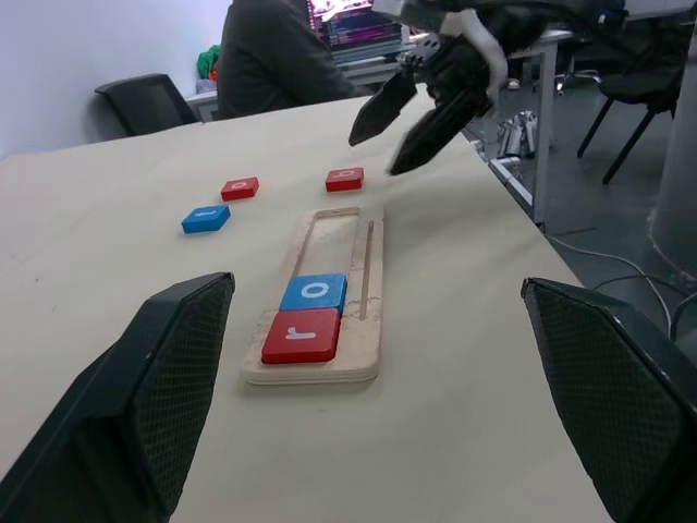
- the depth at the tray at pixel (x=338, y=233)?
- It's about 319 millimeters away.
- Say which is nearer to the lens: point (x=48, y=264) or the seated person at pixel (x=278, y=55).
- Going with point (x=48, y=264).
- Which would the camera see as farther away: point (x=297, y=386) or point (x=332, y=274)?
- Probably point (x=332, y=274).
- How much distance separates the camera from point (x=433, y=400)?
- The camera is 176 millimeters from point (x=433, y=400).
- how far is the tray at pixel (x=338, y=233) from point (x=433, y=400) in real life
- About 169 millimeters apart.
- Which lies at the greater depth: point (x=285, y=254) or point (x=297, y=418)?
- Point (x=285, y=254) is deeper.
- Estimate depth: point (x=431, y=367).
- The camera is 191 millimeters from point (x=431, y=367).
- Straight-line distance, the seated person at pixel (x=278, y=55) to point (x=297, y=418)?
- 964 millimeters or so.
